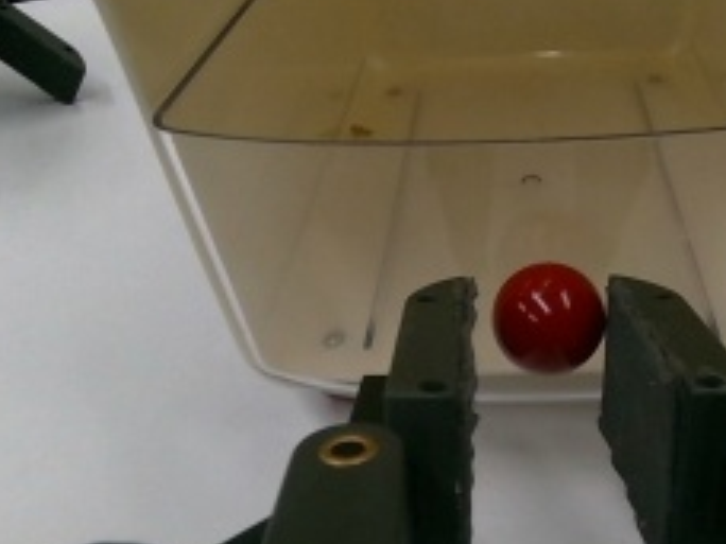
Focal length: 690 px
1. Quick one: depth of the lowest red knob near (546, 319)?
I'd estimate 9.5 cm.
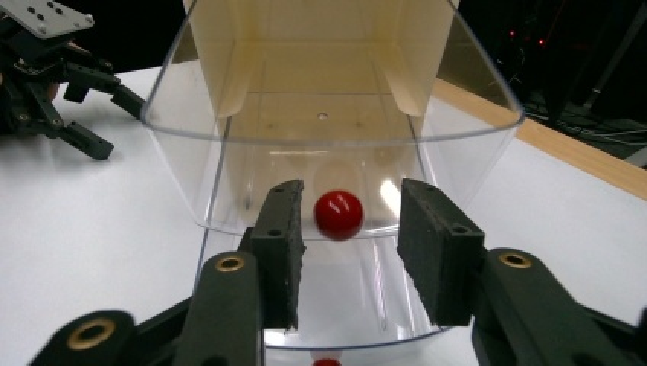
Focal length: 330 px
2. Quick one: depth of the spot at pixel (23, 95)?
I'd estimate 29.2 cm.
